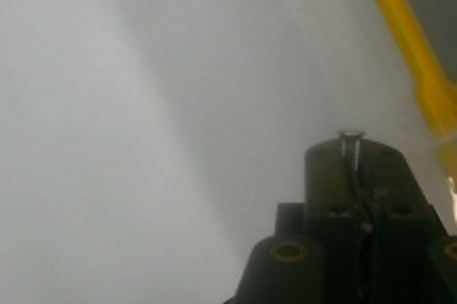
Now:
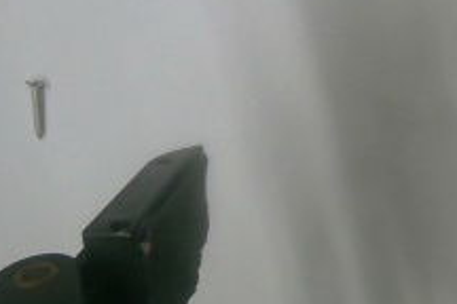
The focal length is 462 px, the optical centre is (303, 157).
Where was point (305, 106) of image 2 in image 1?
[118, 46]
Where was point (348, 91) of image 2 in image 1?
[154, 25]
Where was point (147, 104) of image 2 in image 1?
out of view
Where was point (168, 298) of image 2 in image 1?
on the gripper
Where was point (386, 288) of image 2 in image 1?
[229, 192]
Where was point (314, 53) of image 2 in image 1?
out of view
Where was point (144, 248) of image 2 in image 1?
on the gripper
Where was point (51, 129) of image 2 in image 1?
out of view
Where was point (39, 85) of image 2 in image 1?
out of view
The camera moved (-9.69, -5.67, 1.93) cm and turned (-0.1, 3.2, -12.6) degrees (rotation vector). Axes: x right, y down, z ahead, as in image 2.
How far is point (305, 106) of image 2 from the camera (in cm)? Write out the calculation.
Same point in image 1: (118, 46)
Lens distortion: small
With the camera's turn undone = (118, 46) rotated by (0.1, -3.2, 12.6) degrees = (117, 1)
Disparity in x = 117 - 305 = -188 px
Pixels from centre = 117 - 303 = -186 px
Depth = (focal length * move right - pixels from centre * move ahead) / disparity = (462 * (-9.69) - (-186) * 1.93) / (-188) = (-4476.78 - (-358.98)) / (-188) = -4117.8 / (-188) = 21.9 cm
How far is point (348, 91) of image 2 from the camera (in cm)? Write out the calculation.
Same point in image 1: (154, 25)
Lens distortion: small
With the camera's turn undone = (154, 25) rotated by (0.1, -3.2, 12.6) degrees = (158, -11)
Disparity in x = 158 - 348 = -190 px
Pixels from centre = 158 - 303 = -145 px
Depth = (focal length * move right - pixels from centre * move ahead) / disparity = (462 * (-9.69) - (-145) * 1.93) / (-190) = (-4476.78 - (-279.85)) / (-190) = -4196.93 / (-190) = 22.1 cm
